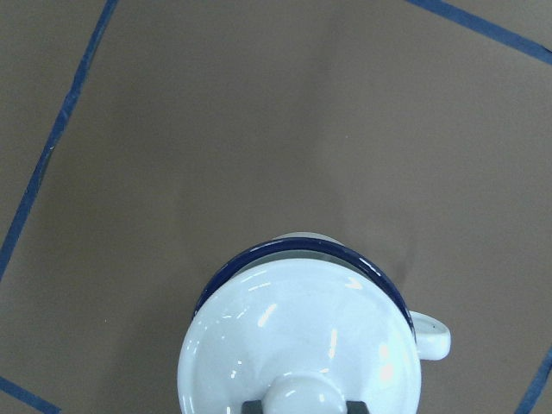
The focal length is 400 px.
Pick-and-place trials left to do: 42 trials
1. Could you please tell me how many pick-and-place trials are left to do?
42 trials
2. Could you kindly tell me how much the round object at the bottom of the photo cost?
I'm sorry, but I can't tell its price from a photo.
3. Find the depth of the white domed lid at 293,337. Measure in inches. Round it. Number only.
6
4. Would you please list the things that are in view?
In view are a shiny white lid with a knob, a container with a dark blue rim and a white handle beneath it, and blue tape lines on a brownish surface.
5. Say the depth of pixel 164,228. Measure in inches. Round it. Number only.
12
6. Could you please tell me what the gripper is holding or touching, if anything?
The gripper appears to be holding the round knob of a shiny white lid.
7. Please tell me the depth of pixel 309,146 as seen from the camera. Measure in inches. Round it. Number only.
11
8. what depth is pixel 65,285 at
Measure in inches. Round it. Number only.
12
